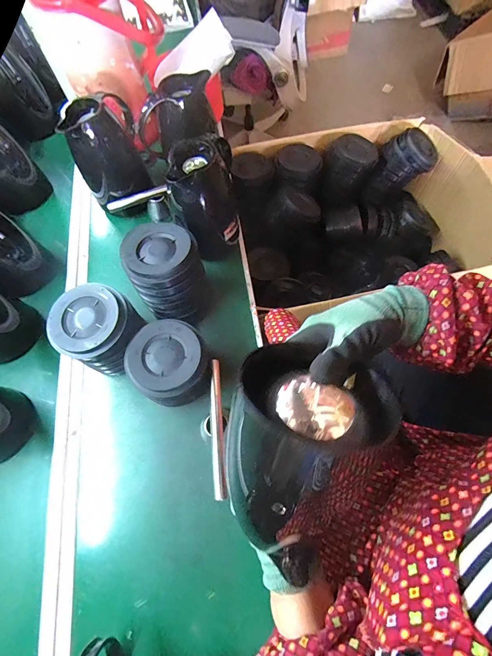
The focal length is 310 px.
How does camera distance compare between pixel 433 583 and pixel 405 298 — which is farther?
pixel 405 298

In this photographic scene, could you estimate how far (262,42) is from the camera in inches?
43.56

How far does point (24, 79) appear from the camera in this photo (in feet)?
2.448

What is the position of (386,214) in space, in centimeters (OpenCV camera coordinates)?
(38.7, -31.2, 86.6)

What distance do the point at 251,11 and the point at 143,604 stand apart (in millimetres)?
1700

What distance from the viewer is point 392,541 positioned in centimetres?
26.6

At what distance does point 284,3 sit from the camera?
1074 millimetres

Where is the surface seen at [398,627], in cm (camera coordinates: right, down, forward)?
(9.7, 19.0, 19.9)

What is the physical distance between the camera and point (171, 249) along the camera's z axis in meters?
0.510

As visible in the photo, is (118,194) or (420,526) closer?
(420,526)

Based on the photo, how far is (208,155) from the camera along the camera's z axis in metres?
0.521

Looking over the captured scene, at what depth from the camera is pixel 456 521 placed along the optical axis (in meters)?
0.227

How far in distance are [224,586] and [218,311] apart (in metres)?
0.434

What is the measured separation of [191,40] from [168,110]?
0.352m

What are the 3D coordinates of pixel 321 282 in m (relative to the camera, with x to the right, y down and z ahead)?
(0.220, -0.132, 0.916)

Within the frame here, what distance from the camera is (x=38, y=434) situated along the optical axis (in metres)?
0.541

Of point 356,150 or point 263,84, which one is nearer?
point 356,150

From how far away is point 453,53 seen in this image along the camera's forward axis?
1695 mm

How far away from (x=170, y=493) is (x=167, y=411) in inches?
5.06

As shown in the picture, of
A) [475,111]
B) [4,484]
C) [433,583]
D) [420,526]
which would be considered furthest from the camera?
[475,111]

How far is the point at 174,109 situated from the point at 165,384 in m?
0.507

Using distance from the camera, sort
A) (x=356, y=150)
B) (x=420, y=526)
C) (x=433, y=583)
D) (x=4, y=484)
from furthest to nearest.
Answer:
(x=356, y=150) → (x=4, y=484) → (x=420, y=526) → (x=433, y=583)

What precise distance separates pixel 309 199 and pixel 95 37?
0.546 metres
